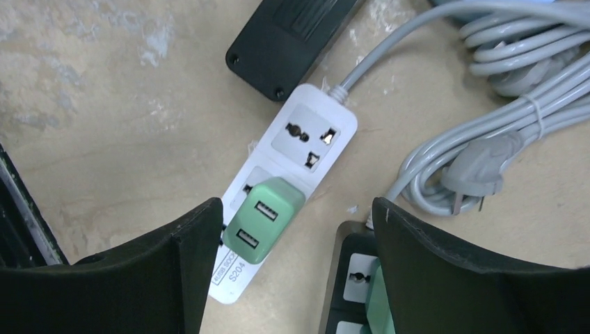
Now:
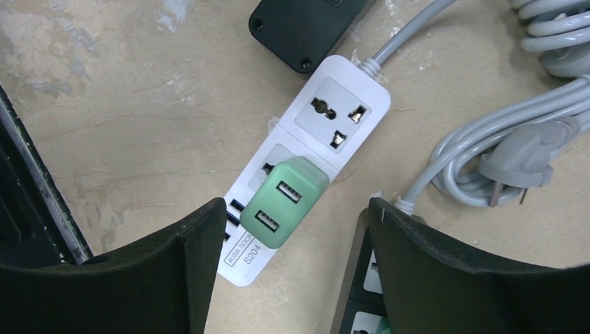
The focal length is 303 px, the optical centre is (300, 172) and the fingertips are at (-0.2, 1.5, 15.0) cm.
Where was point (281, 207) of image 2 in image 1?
[260, 225]
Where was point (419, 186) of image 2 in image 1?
[391, 198]
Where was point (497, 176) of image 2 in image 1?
[455, 187]
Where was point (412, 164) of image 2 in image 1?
[383, 179]
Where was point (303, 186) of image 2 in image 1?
[279, 204]
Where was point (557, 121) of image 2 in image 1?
[504, 135]
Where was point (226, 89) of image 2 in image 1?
[207, 117]
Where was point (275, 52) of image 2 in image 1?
[251, 83]
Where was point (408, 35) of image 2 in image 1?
[371, 63]
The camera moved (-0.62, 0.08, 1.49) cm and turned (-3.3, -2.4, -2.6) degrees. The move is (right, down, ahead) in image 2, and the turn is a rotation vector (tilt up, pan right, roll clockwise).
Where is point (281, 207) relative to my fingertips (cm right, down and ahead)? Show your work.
Match in image 1: (260, 225)
Lens distortion: small
Corrected for the turn = (260, 225) rotated by (3.3, 2.4, 2.6) degrees = (271, 205)
Shift in x = 271 - 281 = -10 px
Pixels from centre = 271 - 300 = -29 px
Depth = (focal length * move right - pixels from centre * move ahead) / shift = (303 * (-0.62) - (-29) * 1.49) / (-10) = (-187.86 - (-43.21)) / (-10) = -144.65 / (-10) = 14.5 cm
Right of the camera = (x - centre x) * depth / focal length = (281 - 300) * 14.5 / 303 = -0.9 cm
Down from the camera = (y - centre y) * depth / focal length = (207 - 172) * 14.5 / 303 = 1.7 cm
Offset = (right, down, depth) - fingertips = (-0.9, 1.7, 14.5) - (-0.2, 1.5, 15.0) = (-0.7, 0.2, -0.5) cm
Between the fingers? yes
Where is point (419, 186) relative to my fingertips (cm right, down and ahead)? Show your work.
Match in image 1: (391, 198)
Lens distortion: small, but the parallax is too slight for a reliable depth
Depth by eye ~ 19.5 cm
Right of the camera = (x - centre x) * depth / focal length = (419 - 300) * 19.5 / 303 = 7.7 cm
Down from the camera = (y - centre y) * depth / focal length = (186 - 172) * 19.5 / 303 = 0.9 cm
Offset = (right, down, depth) - fingertips = (7.7, 0.9, 19.5) - (-0.2, 1.5, 15.0) = (7.9, -0.6, 4.5) cm
Between the fingers? no
